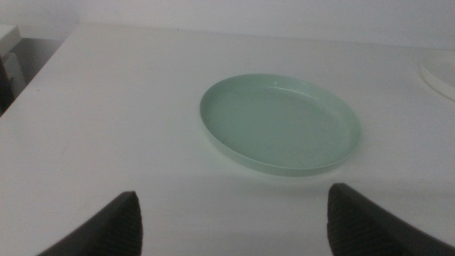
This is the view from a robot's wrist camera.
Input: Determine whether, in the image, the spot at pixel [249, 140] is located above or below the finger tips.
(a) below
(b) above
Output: (b) above
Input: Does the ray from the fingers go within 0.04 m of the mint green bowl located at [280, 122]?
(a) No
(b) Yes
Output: (a) No
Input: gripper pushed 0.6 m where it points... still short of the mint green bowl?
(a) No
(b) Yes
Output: (a) No
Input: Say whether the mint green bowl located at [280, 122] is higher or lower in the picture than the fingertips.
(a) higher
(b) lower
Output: (a) higher
